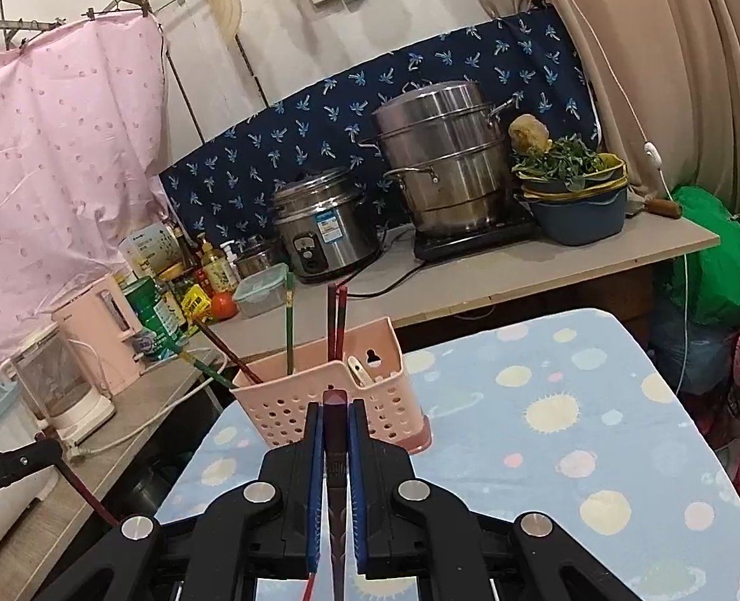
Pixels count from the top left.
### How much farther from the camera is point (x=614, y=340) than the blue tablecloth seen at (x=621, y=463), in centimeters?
16.7 centimetres.

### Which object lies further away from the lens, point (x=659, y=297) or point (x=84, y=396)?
Point (x=659, y=297).

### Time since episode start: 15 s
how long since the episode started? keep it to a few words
15 s

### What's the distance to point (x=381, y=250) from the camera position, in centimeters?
107.7 centimetres.

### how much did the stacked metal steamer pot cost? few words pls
Can't tell from the photo.

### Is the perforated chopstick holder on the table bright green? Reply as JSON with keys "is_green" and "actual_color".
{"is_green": false, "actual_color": "pink"}

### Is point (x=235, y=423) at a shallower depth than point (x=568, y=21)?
Yep.

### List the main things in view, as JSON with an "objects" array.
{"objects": ["gripper", "chopsticks", "utensil holder", "table with patterned cloth", "rice cooker", "stacked steamer pot", "leafy greens", "basin", "condiment bottles", "curtains", "green plastic bag"]}

